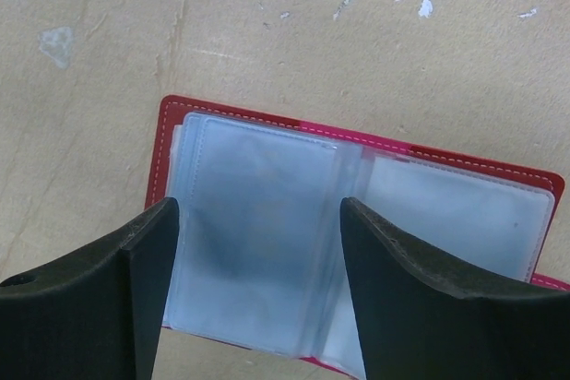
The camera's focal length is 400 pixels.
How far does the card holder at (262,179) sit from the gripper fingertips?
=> Around 2.0 cm to the card holder at (262,179).
